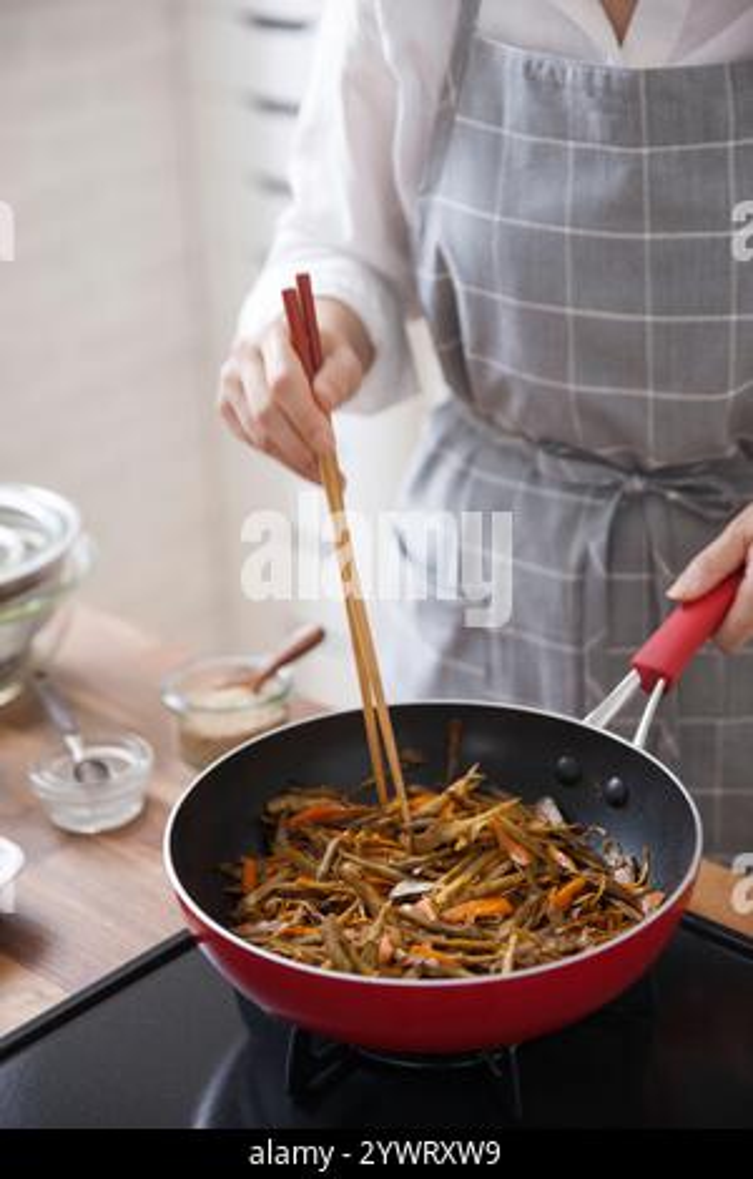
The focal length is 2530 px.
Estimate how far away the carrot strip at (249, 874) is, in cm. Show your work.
Opposite edges: (250, 856), (250, 892)
Real span ~ 2.1 cm
Span in the image = 892 - 856 = 36 px
Distance = focal length * real span / span in the image = 2530 * 2.1 / 36 = 147.6 cm
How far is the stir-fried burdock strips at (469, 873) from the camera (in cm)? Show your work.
Opposite edges: (230, 898), (648, 868)
Real span ~ 24.3 cm
Span in the image = sqrt((648 - 230)**2 + (898 - 868)**2) = 419 px
Distance = focal length * real span / span in the image = 2530 * 24.3 / 419 = 146.7 cm
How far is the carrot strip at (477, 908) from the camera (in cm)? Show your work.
Opposite edges: (443, 915), (512, 905)
Real span ~ 4.0 cm
Span in the image = sqrt((512 - 443)**2 + (915 - 905)**2) = 70 px
Distance = focal length * real span / span in the image = 2530 * 4.0 / 70 = 144.6 cm
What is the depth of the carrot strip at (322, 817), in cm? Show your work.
Opposite edges: (290, 812), (369, 813)
Real span ~ 4.8 cm
Span in the image = sqrt((369 - 290)**2 + (813 - 812)**2) = 79 px
Distance = focal length * real span / span in the image = 2530 * 4.8 / 79 = 153.7 cm
